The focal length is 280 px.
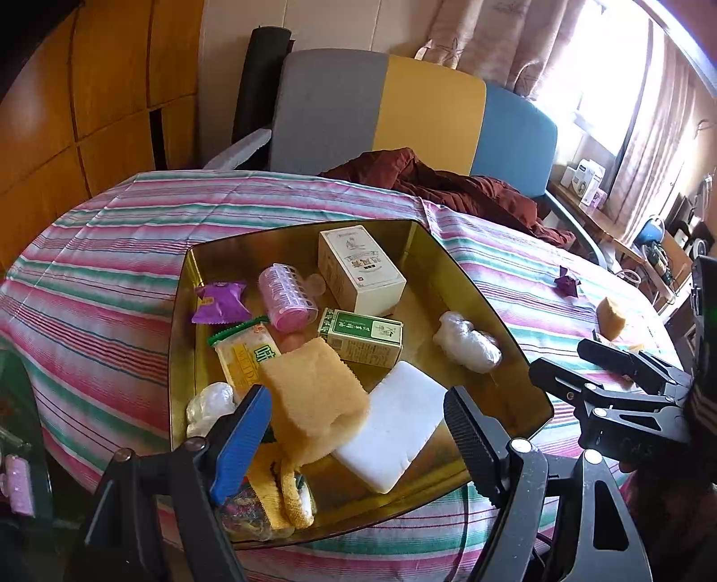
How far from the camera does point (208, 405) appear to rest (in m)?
0.165

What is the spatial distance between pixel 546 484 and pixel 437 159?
3.404ft

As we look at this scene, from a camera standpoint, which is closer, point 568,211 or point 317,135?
point 317,135

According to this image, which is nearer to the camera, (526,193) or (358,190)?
(358,190)

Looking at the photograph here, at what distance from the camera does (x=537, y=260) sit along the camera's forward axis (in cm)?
44.6

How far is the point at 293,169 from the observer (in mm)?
907

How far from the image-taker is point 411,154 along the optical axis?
58.9cm

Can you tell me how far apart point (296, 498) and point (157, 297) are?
0.875 feet

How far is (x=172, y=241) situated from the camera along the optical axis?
325 mm

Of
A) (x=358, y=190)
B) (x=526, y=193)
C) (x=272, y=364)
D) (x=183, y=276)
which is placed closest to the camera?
(x=272, y=364)

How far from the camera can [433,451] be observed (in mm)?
199

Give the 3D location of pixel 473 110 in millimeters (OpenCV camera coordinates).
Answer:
(421, -735, 725)

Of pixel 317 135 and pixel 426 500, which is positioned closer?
pixel 426 500

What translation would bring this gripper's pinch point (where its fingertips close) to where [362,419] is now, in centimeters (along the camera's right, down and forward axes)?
(0.4, 3.1, 3.3)

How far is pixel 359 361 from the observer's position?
237mm

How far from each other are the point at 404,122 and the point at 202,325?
926 mm

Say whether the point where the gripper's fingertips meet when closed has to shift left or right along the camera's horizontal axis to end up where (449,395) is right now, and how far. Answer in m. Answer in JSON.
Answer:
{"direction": "right", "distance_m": 0.039}

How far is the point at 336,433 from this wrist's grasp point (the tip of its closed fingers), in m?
0.043

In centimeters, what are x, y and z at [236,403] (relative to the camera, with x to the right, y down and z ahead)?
(-8.8, 6.6, 18.1)

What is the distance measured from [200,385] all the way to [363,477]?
0.154 metres

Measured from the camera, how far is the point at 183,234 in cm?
33.6

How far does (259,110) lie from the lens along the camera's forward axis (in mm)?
794

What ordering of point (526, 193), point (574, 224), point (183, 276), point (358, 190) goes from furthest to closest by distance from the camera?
point (526, 193), point (574, 224), point (358, 190), point (183, 276)

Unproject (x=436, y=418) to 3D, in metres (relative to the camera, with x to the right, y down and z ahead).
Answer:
(0.059, 0.078, 0.189)

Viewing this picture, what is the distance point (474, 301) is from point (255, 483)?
0.246 meters

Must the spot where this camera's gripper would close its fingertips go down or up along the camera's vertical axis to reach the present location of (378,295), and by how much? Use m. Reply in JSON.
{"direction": "up", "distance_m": 0.051}

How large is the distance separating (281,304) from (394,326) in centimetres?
10.0
